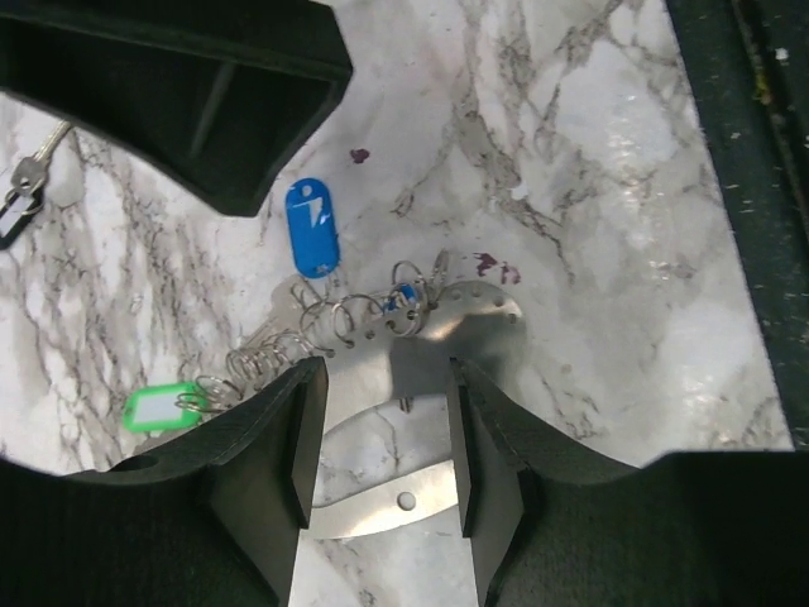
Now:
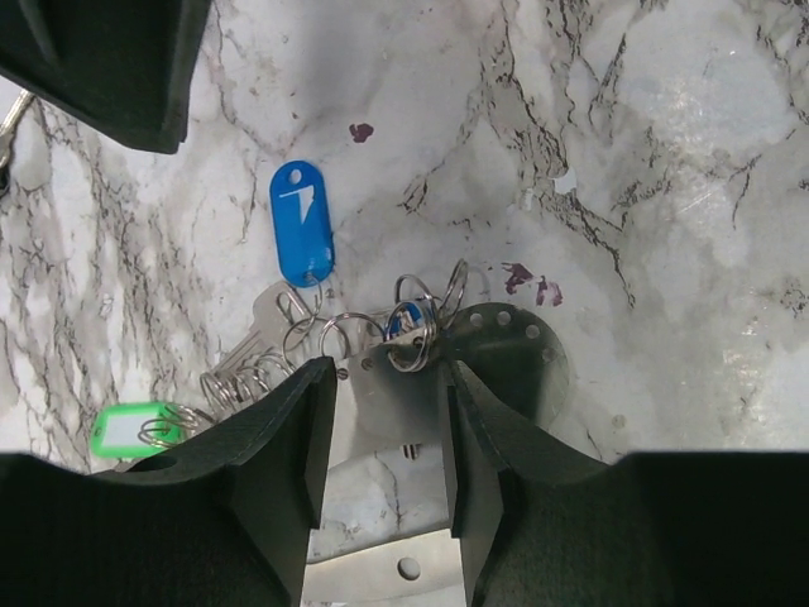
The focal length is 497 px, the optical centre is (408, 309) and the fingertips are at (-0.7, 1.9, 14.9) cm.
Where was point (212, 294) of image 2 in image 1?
[234, 288]
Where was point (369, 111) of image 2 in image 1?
[366, 140]
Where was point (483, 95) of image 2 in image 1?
[455, 127]
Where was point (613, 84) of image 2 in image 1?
[552, 119]
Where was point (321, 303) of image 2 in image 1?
[330, 290]
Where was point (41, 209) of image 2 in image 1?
[74, 223]
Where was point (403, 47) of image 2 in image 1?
[392, 91]
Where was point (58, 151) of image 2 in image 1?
[92, 173]
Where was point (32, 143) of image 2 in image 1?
[66, 167]
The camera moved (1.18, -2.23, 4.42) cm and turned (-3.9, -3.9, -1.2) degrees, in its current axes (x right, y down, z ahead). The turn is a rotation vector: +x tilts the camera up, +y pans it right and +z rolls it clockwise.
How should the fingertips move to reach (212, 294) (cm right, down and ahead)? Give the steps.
Match in image 1: (234, 288)
Lens distortion: small
Corrected for the turn = (234, 288) rotated by (3.9, 3.9, 1.2) degrees = (271, 252)
Shift in x = 271 - 212 = 59 px
Pixels from centre = 271 - 408 = -137 px
Depth = (focal length * move right - pixels from centre * move ahead) / shift = (497 * 1.18 - (-137) * 4.42) / 59 = (586.46 - (-605.54)) / 59 = 1192 / 59 = 20.2 cm
Right of the camera = (x - centre x) * depth / focal length = (212 - 408) * 20.2 / 497 = -8.0 cm
Down from the camera = (y - centre y) * depth / focal length = (294 - 309) * 20.2 / 497 = -0.6 cm
From the fingertips = (right, down, depth) - fingertips = (-8.0, -0.6, 20.2) - (-0.7, 1.9, 14.9) = (-7.3, -2.5, 5.3) cm
Would the fingertips close on that exact spot? no
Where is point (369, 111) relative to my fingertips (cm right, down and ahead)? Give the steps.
Match in image 1: (366, 140)
Lens distortion: small
Corrected for the turn = (366, 140) rotated by (3.9, 3.9, 1.2) degrees = (403, 101)
Shift in x = 403 - 369 = 34 px
Pixels from centre = 403 - 408 = -5 px
Depth = (focal length * move right - pixels from centre * move ahead) / shift = (497 * 1.18 - (-5) * 4.42) / 34 = (586.46 - (-22.1)) / 34 = 608.56 / 34 = 17.9 cm
Right of the camera = (x - centre x) * depth / focal length = (369 - 408) * 17.9 / 497 = -1.4 cm
Down from the camera = (y - centre y) * depth / focal length = (111 - 309) * 17.9 / 497 = -7.1 cm
From the fingertips = (right, down, depth) - fingertips = (-1.4, -7.1, 17.9) - (-0.7, 1.9, 14.9) = (-0.7, -9.0, 3.0) cm
Would the fingertips close on that exact spot? no
